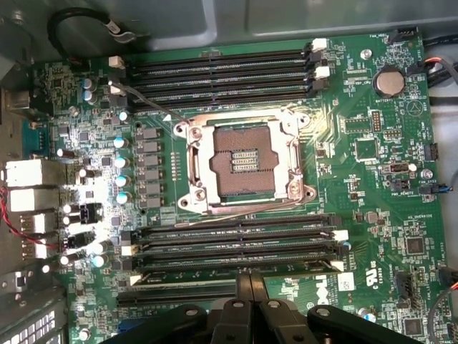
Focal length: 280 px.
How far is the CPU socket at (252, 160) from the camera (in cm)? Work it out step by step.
True size ≈ 8.4 cm
Edges: (187, 165), (300, 158)
Size in the image = √((300 − 187)² + (165 − 158)²) = 113 px
Distance from the camera = focal length × true size ÷ size in the image = 280 × 8.4 ÷ 113 = 20.8 cm
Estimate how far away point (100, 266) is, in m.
0.206
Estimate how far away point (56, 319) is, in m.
0.202
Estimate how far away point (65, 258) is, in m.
0.203
